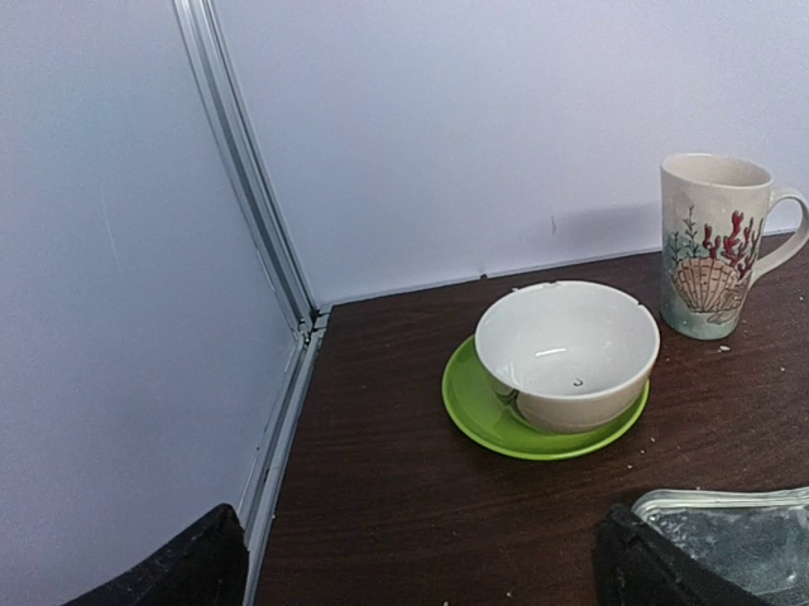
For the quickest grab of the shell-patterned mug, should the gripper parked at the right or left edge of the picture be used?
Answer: right
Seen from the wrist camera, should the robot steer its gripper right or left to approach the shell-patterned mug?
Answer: right
